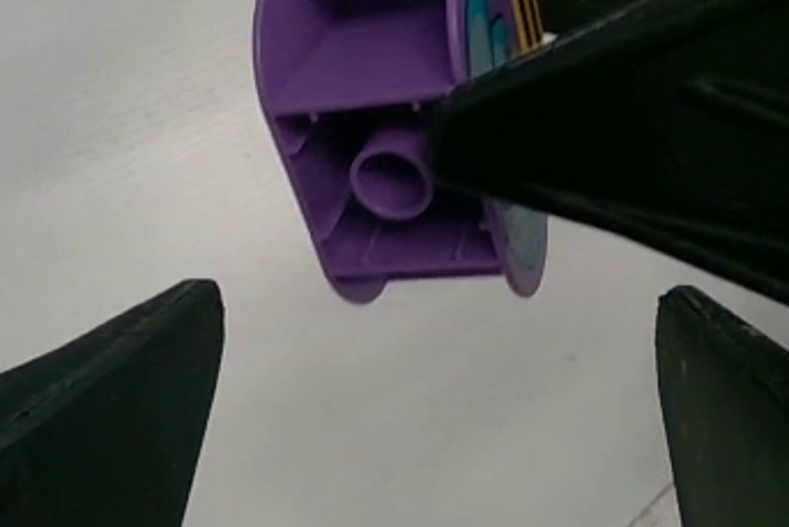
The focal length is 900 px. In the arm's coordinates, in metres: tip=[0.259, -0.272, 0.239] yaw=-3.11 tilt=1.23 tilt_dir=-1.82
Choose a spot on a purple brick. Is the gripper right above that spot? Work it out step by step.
Purple brick: pixel (369, 31)
Spot straight below the gripper: (431, 302)
Error right in the image ≈ -0.023 m
Error up in the image ≈ 0.038 m
Image right, in the arm's axes = (cos(yaw), sin(yaw)) = (cos(-3.11), sin(-3.11)) = (-1.000, -0.032)
Image up, in the arm's axes = (-sin(yaw), cos(yaw)) = (0.032, -1.000)
Move = error right × image right + error up × image up = -0.023 × (-1.000, -0.032) + 0.038 × (0.032, -1.000) = (0.024, -0.037) m
Target = tip + move = (0.259, -0.272) + (0.024, -0.037) = (0.283, -0.309) m
Length of the move = √(0.024² + (-0.037)²) = 0.044 m
Lined up (within 0.02 m)? 0.044 ≥ 0.02, so no
